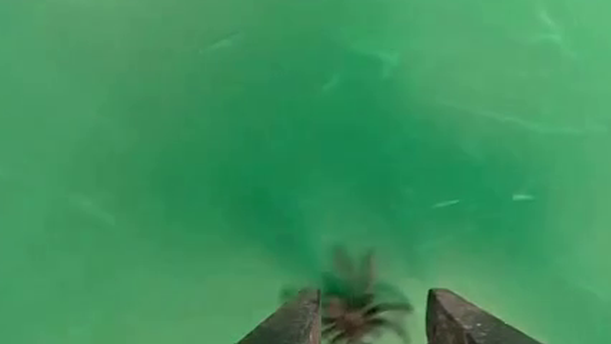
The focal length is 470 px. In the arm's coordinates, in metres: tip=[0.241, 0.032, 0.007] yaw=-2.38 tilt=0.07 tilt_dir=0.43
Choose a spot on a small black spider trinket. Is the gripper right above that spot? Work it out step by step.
Small black spider trinket: at (357, 313)
Going straight down, the gripper lands at: (387, 289)
Error right in the picture ~ -0.008 m
Error up in the picture ~ -0.008 m
Picture right, in the arm's axes = (cos(yaw), sin(yaw)) = (cos(-2.38), sin(-2.38)) = (-0.724, -0.690)
Picture up, in the arm's axes = (-sin(yaw), cos(yaw)) = (0.690, -0.724)
Move = error right * picture right + error up * picture up = -0.008 * (-0.724, -0.690) + (-0.008) * (0.690, -0.724) = (0.000, 0.011) m
Target = tip + move = (0.241, 0.032) + (0.000, 0.011) = (0.241, 0.043) m
Length of the move = sqrt(0.000**2 + 0.011**2) = 0.011 m
Lined up (within 0.02 m)? 0.011 < 0.02, so yes
